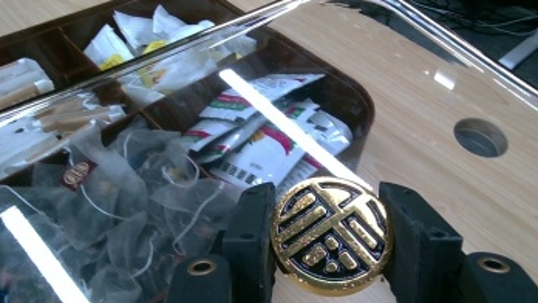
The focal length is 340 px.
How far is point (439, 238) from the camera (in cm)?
7.1
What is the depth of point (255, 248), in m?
0.071
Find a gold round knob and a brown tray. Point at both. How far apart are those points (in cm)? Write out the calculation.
Gold round knob: at (331, 228), depth: about 8.9 cm
Brown tray: at (336, 91), depth: about 26.9 cm
Gap across the image: about 8.9 cm
Depth gap = 26.9 - 8.9 = 18.0 cm
Distance = sqrt(gap across the image^2 + depth gap^2) = sqrt(8.9^2 + 18.0^2) = 20.1 cm
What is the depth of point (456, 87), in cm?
35.4
